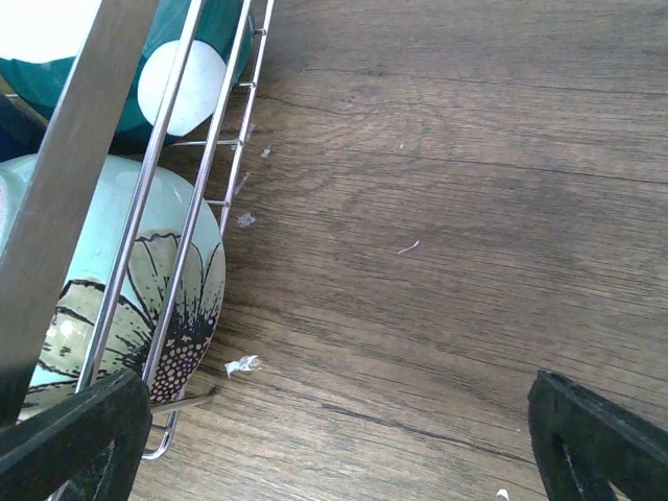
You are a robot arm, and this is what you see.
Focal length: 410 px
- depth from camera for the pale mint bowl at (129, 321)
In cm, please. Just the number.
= 12.8
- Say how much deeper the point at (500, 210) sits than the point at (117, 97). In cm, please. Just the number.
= 7.3
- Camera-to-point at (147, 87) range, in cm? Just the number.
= 15.9
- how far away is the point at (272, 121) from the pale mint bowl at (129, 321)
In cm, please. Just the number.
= 12.5
